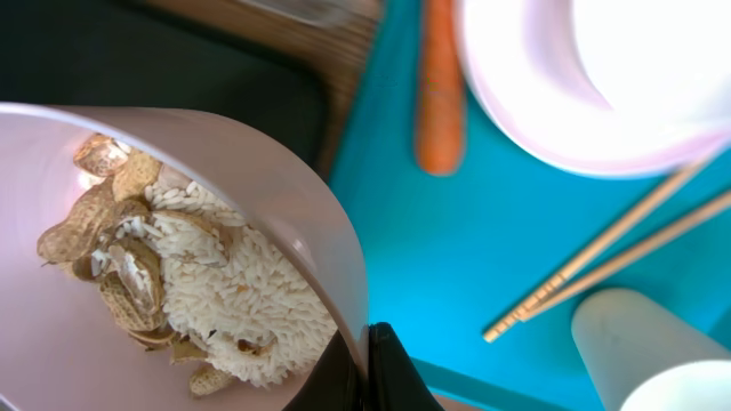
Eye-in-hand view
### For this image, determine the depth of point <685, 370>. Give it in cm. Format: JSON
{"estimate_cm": 17.6}

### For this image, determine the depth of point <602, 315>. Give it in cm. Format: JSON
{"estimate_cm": 23.5}

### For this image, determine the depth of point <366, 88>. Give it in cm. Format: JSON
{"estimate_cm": 21.8}

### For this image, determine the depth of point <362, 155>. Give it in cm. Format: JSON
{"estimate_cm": 24.3}

